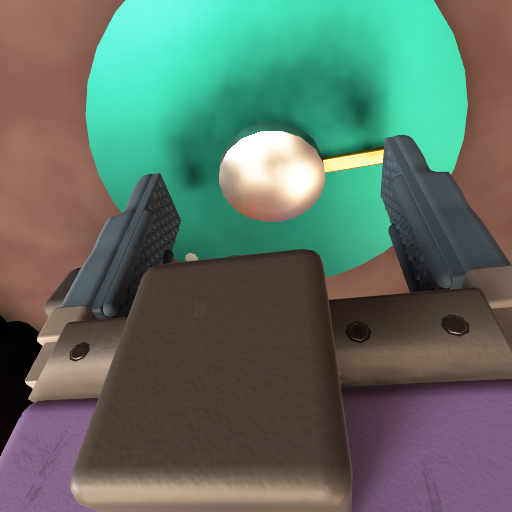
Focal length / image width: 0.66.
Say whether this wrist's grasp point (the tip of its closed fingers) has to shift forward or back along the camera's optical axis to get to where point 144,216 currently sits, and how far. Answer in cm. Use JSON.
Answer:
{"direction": "back", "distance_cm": 2.4}

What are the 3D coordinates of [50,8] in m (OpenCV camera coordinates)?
(-0.083, -0.099, 0.138)

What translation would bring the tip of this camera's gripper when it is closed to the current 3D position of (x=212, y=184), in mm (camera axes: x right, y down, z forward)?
(-30, -5, 27)

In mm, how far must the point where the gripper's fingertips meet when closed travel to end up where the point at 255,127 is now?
26

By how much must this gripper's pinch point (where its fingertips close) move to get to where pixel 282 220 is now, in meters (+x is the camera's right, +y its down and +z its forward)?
(0.007, 0.014, 0.031)

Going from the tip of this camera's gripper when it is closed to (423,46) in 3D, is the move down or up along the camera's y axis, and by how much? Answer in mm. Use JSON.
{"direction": "up", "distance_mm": 48}

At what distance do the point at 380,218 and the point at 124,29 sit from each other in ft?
0.494

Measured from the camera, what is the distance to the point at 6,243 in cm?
23.6

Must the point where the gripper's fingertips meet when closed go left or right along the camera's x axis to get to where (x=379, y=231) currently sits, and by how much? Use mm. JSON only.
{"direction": "right", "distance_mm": 65}

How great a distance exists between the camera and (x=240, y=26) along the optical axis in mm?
130

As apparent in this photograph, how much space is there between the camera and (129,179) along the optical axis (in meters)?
0.181

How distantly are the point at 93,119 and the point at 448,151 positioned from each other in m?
0.167

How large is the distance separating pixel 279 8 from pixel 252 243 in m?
0.119

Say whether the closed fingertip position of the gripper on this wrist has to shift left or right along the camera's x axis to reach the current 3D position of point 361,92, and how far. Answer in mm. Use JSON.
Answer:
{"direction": "right", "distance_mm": 38}

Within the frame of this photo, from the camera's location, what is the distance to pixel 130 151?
6.67 inches

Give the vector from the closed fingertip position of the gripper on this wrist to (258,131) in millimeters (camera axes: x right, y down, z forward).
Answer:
(-6, -22, -3)

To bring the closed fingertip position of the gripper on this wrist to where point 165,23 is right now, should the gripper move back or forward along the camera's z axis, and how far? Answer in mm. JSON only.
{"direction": "back", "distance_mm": 24}

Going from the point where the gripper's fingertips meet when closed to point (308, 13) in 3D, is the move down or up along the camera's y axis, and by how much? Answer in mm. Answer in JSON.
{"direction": "up", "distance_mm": 57}

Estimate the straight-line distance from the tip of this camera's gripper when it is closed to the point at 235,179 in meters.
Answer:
0.019

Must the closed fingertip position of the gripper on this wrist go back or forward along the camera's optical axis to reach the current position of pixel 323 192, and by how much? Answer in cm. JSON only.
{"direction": "forward", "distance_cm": 2.8}
